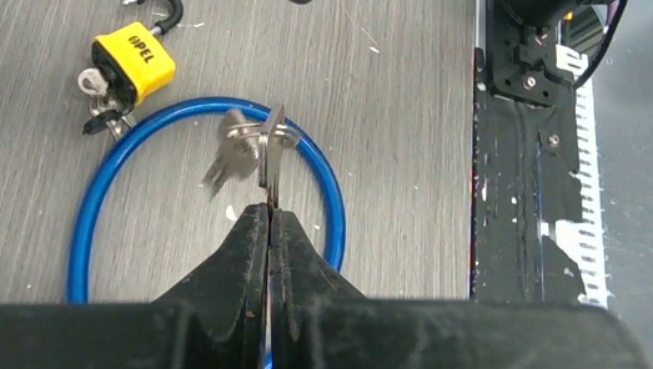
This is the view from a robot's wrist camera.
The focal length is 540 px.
From where the picture was taken, the point at (603, 29) is about 21.5 inches away.
distance from the point at (80, 0) to the point at (363, 77) is roughly 8.7 inches
Looking at the point at (556, 233) and the point at (26, 107), what sits nearer the lens is the point at (26, 107).
As the crow flies, the point at (26, 107) to the point at (215, 66) is 5.2 inches.
From the point at (556, 233) to the point at (436, 358) it is 18.6 inches.
